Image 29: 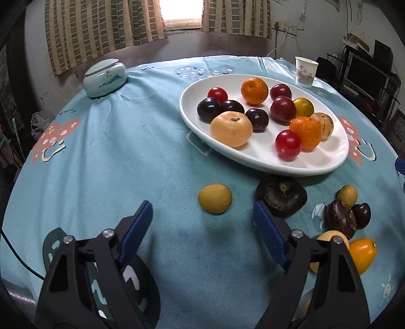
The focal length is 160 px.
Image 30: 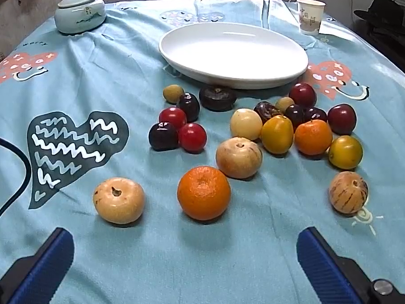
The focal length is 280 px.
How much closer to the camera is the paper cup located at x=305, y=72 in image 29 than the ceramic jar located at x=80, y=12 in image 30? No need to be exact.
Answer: 0.27 metres
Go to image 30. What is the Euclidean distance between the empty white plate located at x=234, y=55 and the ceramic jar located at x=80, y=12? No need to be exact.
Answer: 0.39 metres
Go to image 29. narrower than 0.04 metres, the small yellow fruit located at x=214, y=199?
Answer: Yep
